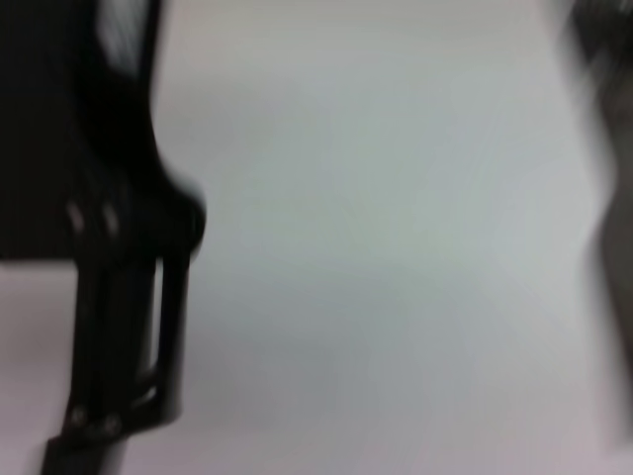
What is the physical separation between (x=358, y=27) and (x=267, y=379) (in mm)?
277

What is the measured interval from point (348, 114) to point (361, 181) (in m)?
0.055

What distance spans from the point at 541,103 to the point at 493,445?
25.3 centimetres

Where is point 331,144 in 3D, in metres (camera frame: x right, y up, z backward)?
(0.014, 0.063, -0.390)

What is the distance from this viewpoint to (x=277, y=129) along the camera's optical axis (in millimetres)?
390

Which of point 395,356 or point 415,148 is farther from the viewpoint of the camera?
point 415,148

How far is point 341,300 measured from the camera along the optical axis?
33.3cm

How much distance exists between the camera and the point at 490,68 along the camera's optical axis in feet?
1.462

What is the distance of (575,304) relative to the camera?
13.92 inches

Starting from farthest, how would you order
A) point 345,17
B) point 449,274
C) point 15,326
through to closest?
1. point 345,17
2. point 449,274
3. point 15,326

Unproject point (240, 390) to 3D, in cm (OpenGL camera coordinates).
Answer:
(-3.4, -7.3, -29.8)

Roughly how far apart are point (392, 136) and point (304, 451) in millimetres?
212

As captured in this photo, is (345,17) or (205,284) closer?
(205,284)

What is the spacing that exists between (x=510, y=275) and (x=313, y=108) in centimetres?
16.7

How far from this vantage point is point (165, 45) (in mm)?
416

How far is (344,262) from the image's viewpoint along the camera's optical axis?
346mm

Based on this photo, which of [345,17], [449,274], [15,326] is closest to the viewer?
[15,326]

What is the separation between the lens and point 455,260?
0.358m

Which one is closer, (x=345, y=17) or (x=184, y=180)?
(x=184, y=180)

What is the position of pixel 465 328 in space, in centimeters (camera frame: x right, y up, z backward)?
(8.6, -4.8, -33.6)

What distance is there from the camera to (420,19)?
462mm

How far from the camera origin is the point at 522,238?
37.3 centimetres

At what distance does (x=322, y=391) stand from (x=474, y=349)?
0.088m
